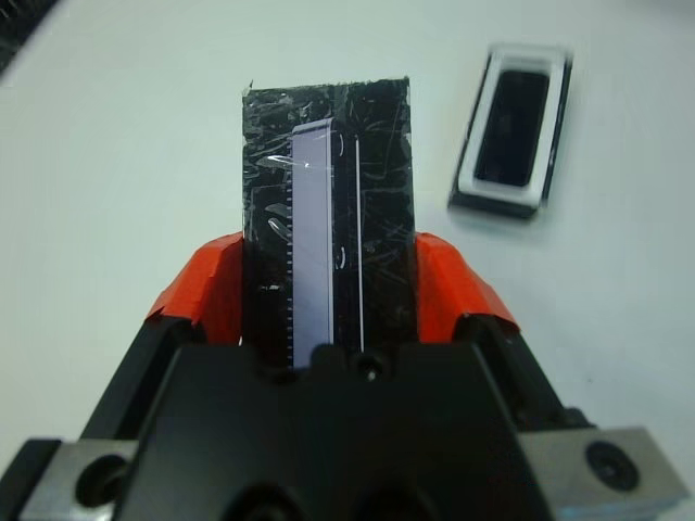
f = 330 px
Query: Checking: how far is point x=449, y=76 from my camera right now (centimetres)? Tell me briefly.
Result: From the viewpoint of this photo, point x=449, y=76 is 25.2 centimetres away.
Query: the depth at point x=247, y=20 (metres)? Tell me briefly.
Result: The camera sees point x=247, y=20 at a depth of 0.347 metres.
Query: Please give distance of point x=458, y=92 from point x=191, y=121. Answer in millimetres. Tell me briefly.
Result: A straight line from point x=458, y=92 to point x=191, y=121 would be 252 millimetres long.
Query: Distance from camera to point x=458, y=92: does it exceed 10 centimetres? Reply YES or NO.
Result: YES
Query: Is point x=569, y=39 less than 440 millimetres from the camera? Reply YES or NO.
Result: YES
